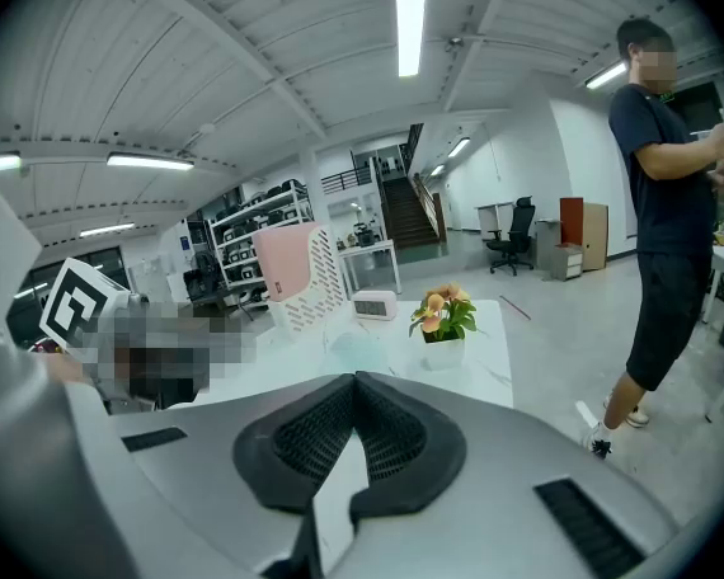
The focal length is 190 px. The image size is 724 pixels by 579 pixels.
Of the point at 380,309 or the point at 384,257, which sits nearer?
the point at 380,309

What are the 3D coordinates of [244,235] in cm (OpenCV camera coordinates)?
(-208.5, -94.1, 299.5)

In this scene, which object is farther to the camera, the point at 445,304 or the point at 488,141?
the point at 488,141

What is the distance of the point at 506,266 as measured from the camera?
263.5 cm

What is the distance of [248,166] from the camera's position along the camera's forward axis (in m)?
3.01

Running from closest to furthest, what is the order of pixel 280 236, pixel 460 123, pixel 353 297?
1. pixel 280 236
2. pixel 353 297
3. pixel 460 123

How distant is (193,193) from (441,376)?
513.8cm

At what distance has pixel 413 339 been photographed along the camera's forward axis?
1.400 feet

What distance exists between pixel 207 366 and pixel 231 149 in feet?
12.51

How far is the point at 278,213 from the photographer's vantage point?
9.392 ft

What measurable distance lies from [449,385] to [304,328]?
0.42 metres

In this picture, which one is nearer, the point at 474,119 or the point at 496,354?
the point at 496,354

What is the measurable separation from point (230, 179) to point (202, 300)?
2.51 m

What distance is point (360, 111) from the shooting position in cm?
230.2

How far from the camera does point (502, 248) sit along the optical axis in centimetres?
251.5

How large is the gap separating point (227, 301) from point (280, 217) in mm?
1770

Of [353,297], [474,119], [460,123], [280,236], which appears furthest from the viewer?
[460,123]

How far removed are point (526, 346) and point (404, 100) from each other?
3.50 metres

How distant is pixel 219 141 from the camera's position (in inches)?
77.74

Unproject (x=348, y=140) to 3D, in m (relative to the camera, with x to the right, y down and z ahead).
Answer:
(-0.212, -2.489, 2.677)

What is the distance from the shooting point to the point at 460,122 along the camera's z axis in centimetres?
278.5

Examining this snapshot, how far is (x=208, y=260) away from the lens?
359.7 centimetres

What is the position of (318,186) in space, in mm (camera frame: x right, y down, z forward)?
(-746, -1766, 2962)
